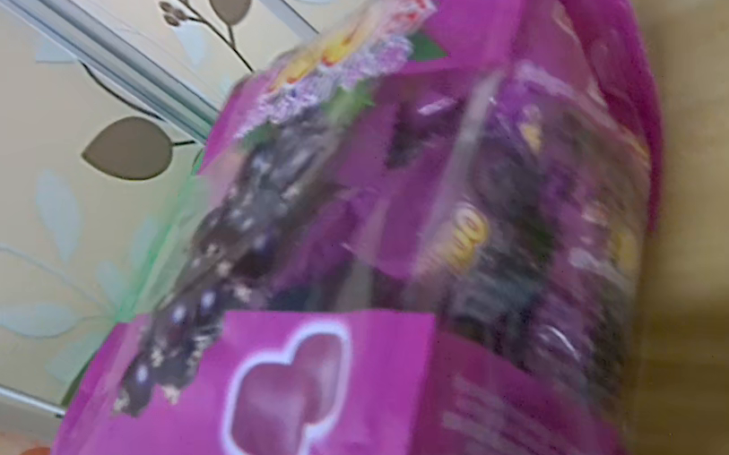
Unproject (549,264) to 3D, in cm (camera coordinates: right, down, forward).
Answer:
(3.5, 0.6, 11.0)

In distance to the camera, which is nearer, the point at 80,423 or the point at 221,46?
the point at 80,423

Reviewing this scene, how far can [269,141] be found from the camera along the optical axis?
0.16 metres

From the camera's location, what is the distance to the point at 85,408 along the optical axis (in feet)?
0.49

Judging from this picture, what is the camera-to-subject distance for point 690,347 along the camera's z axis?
125 millimetres

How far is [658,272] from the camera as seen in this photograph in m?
0.14

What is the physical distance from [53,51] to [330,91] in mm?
621

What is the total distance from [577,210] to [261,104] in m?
0.10

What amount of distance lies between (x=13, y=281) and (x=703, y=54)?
626 mm

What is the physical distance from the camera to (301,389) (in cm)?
10.3

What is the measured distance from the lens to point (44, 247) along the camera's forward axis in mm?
627

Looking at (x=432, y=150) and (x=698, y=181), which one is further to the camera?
(x=698, y=181)

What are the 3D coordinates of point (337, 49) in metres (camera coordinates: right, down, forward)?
(-0.007, -0.047, 0.166)

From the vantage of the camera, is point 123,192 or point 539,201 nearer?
point 539,201

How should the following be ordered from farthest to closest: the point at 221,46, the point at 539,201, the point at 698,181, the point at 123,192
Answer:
the point at 123,192 → the point at 221,46 → the point at 698,181 → the point at 539,201

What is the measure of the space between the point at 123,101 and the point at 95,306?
0.22 m

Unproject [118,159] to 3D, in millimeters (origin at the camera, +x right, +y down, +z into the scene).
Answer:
(-271, -73, 690)

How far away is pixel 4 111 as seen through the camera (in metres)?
0.62

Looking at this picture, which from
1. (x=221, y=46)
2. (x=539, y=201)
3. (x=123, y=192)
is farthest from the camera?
(x=123, y=192)

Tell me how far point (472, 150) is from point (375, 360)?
0.04 metres

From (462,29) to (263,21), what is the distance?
49.1cm

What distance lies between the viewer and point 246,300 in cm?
12.6

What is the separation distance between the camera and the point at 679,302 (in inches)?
5.19
